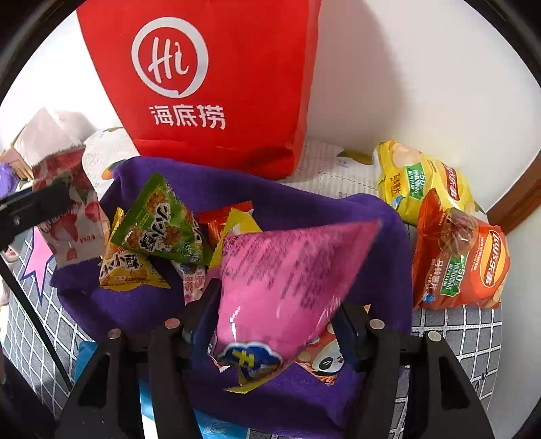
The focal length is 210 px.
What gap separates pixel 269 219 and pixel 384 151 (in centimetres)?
16.9

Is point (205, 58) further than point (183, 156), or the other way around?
point (183, 156)

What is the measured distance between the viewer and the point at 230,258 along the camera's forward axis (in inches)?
3.83

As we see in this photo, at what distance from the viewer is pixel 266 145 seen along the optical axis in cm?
18.5

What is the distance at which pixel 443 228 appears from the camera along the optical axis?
0.494 ft

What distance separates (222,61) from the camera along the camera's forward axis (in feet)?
0.367

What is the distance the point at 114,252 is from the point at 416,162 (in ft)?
1.067

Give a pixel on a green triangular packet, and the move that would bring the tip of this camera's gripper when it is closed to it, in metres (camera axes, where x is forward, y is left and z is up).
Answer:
(162, 220), offset (0.022, 0.092, 0.045)

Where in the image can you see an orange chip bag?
(463, 263)

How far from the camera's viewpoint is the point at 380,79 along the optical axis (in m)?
0.183

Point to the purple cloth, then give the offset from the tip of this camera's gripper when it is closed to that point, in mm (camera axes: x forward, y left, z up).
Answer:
[304, 199], offset (64, -27, 65)

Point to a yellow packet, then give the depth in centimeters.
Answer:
(125, 270), 13.9 centimeters

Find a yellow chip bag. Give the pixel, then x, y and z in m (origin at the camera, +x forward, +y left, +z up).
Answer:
(422, 182), at (0.185, -0.165, 0.053)

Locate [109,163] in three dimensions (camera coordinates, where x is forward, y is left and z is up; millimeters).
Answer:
(265, 289, 116)

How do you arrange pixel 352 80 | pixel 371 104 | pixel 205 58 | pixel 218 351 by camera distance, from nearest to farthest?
pixel 218 351 < pixel 205 58 < pixel 352 80 < pixel 371 104

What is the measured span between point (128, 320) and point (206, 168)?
0.179 metres

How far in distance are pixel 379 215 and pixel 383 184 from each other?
0.205 feet

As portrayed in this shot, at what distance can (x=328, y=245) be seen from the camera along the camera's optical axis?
3.29 inches

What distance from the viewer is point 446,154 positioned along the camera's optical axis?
235mm

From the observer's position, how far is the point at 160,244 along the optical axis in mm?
156

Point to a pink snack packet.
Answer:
(287, 270)

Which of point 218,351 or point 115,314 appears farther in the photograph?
point 115,314

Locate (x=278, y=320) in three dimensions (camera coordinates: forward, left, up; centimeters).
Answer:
(7.6, -0.1, -3.5)
